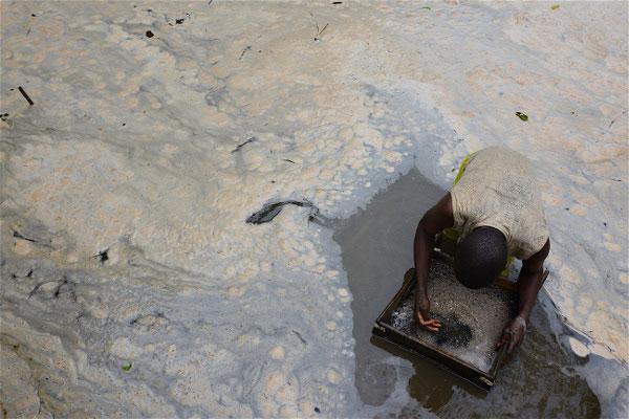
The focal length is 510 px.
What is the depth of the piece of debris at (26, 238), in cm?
237.4
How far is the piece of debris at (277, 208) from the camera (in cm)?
248.4
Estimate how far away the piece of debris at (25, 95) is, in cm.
296.3
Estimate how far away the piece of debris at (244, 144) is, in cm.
285.2
